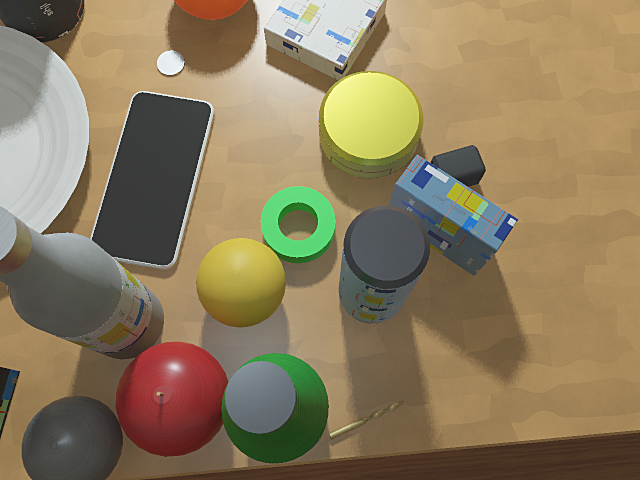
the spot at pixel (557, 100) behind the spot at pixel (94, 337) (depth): 159 millimeters
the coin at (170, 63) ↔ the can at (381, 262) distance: 305 millimeters
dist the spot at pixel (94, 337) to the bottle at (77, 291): 61 millimeters
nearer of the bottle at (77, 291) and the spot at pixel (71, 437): the bottle at (77, 291)
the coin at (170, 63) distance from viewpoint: 590 millimeters
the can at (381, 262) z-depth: 401 millimeters
